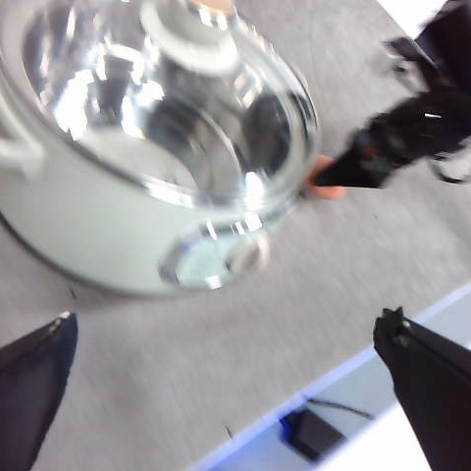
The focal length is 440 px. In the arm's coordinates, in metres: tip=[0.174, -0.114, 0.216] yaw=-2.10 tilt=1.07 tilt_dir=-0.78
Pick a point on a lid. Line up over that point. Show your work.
Lid: at (166, 90)
Where the gripper would land: (94, 467)
Offset right in the picture: about -0.004 m
Offset up in the picture: about 0.290 m
Picture right, in the arm's axes = (cos(yaw), sin(yaw)) = (cos(-2.10), sin(-2.10)) = (-0.505, -0.863)
Picture up, in the arm's axes = (-sin(yaw), cos(yaw)) = (0.863, -0.505)
Move = offset right * picture right + offset up * picture up = -0.004 * (-0.505, -0.863) + 0.290 * (0.863, -0.505) = (0.252, -0.143) m
New position = tip + move = (0.174, -0.114) + (0.252, -0.143) = (0.426, -0.257) m
Distance to move = sqrt(0.252^2 + (-0.143)^2) = 0.290 m
Lined up before the move (within 0.02 m)? 0.290 >= 0.02, so no
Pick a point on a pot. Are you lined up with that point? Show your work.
Pot: at (144, 141)
Where the gripper would land: (94, 467)
Offset right in the picture: about -0.007 m (measured parallel to the ground, though from here the point appears right of the landing spot)
Offset up in the picture: about 0.285 m
Picture right, in the arm's axes = (cos(yaw), sin(yaw)) = (cos(-2.10), sin(-2.10)) = (-0.505, -0.863)
Picture up, in the arm's axes = (-sin(yaw), cos(yaw)) = (0.863, -0.505)
Move = offset right * picture right + offset up * picture up = -0.007 * (-0.505, -0.863) + 0.285 * (0.863, -0.505) = (0.249, -0.138) m
New position = tip + move = (0.174, -0.114) + (0.249, -0.138) = (0.423, -0.252) m
Distance to move = sqrt(0.249^2 + (-0.138)^2) = 0.285 m
Lined up (within 0.02 m)? 0.285 >= 0.02, so no
